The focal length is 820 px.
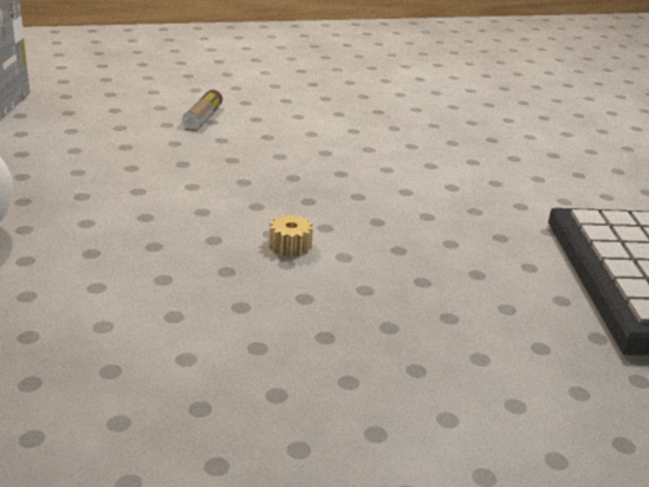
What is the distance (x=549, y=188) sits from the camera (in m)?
0.556

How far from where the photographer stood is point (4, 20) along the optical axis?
58.1cm

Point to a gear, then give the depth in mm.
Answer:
(291, 235), 453 mm

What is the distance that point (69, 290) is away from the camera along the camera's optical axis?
419mm

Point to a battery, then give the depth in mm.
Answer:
(202,109), 602 mm

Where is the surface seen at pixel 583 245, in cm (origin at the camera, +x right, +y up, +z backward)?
(14.8, -0.1, -46.4)

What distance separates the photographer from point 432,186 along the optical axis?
54.8 centimetres

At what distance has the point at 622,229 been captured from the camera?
47.7cm

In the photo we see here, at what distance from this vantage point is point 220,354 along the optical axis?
383 mm

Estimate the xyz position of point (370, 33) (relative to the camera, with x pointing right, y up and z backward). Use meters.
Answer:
(0.048, 0.217, -0.840)

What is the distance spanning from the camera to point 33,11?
2.903ft

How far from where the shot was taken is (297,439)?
1.114 feet
